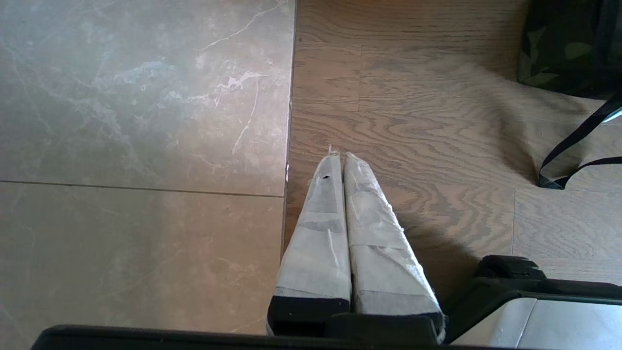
**Pixel 461,97 and the bag @ 564,48: which one is nearer to the camera?
A: the bag @ 564,48
B: pixel 461,97**
A

**Compute the norm of the vector from pixel 91,31 to the bag @ 564,48.
A: 33.0 in
B: 18.4 in**
A

**Estimate the distance that separates pixel 520,252 and pixel 143,78.
A: 10.6 in
B: 53.8 in
C: 18.3 in
D: 31.3 in**
D

**In this picture, how far from the camera is pixel 520,252?
A: 23.4 in
B: 14.1 in
C: 64.4 in
D: 38.8 in**
A

**In three-dimensional space, how far apart are pixel 461,97 and pixel 381,175?
A: 12.0 in
B: 6.0 in
C: 8.5 in**
C

